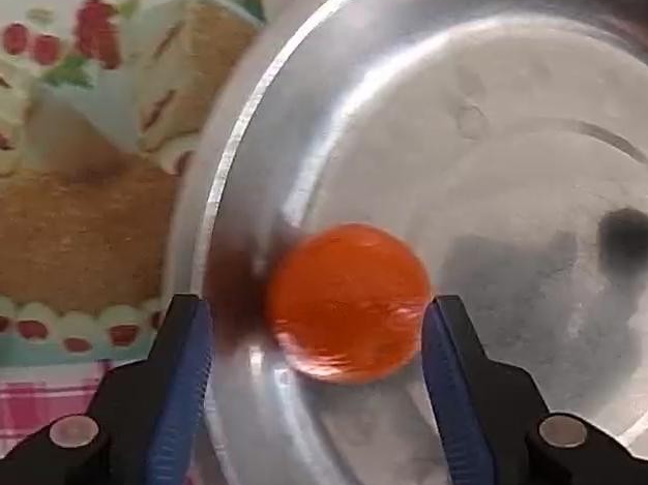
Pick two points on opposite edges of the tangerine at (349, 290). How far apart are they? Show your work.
Actual span ≈ 3.8 cm
Edge pixels: (326, 381), (367, 225)
Span in the image = √((367 − 326)² + (381 − 225)²) = 161 px
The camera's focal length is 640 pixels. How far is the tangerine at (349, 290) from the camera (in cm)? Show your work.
Depth = focal length × actual span / span in the image = 640 × 3.8 / 161 = 15.1 cm
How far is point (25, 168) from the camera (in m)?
0.168
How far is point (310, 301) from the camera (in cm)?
14.1
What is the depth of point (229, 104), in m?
0.147
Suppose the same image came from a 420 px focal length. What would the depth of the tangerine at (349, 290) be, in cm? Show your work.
Depth = focal length × actual span / span in the image = 420 × 3.8 / 161 = 9.9 cm
